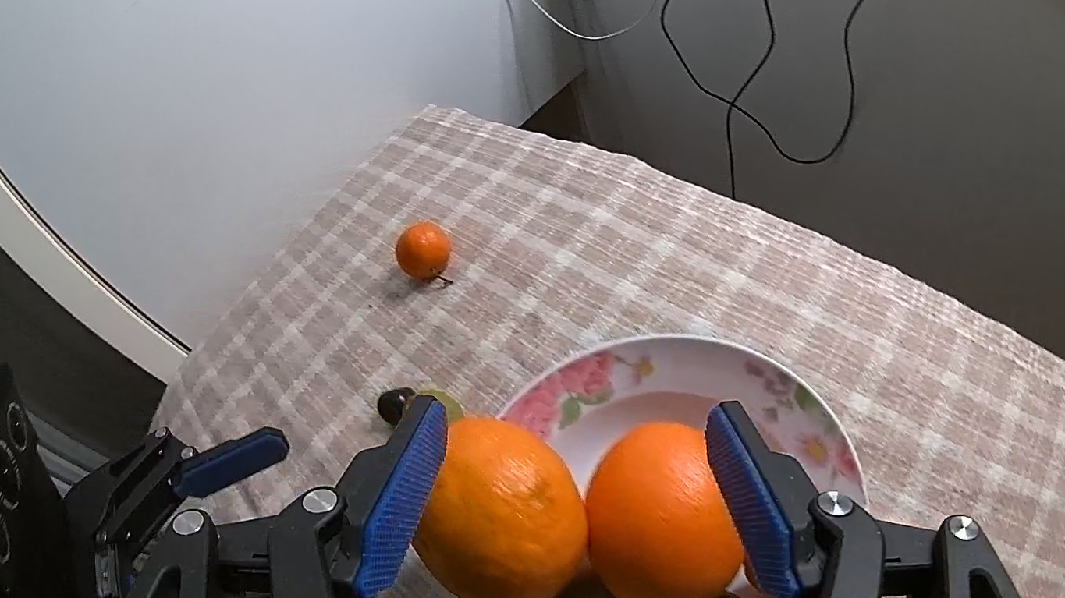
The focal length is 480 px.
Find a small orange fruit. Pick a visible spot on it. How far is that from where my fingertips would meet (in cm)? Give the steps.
Where the fingertips would meet: pixel (576, 416), depth: about 12.9 cm
Small orange fruit: pixel (424, 246), depth: about 29.9 cm
Forward = object depth - fingertip depth = 29.9 - 12.9 = 17.0 cm
Right of the fingertips: about -9.7 cm
Down from the fingertips: about -6.0 cm
Total distance = sqrt(forward^2 + right^2 + down^2) = sqrt(17.0^2 + (-9.7)^2 + (-6.0)^2) = 20.5 cm
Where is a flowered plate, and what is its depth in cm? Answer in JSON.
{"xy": [615, 387], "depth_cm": 22.4}
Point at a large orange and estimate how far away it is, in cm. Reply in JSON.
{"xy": [667, 549], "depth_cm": 14.1}
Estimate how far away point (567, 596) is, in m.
0.172
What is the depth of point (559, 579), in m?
0.137
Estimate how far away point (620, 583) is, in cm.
14.8
